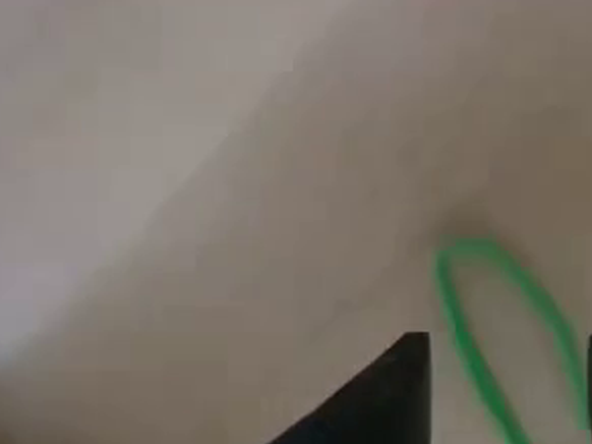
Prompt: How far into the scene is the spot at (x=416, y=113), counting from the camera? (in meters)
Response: Depth: 0.139 meters.

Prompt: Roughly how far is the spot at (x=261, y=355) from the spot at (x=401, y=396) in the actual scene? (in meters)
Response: Around 0.094 meters, point to point.

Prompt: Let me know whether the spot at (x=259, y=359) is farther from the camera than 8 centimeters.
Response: Yes

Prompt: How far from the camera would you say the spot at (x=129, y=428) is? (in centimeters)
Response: Somewhere near 18.7 centimeters.

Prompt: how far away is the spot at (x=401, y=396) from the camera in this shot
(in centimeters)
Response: Depth: 7.8 centimeters.

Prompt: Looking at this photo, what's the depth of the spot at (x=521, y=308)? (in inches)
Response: Looks like 5.7 inches.

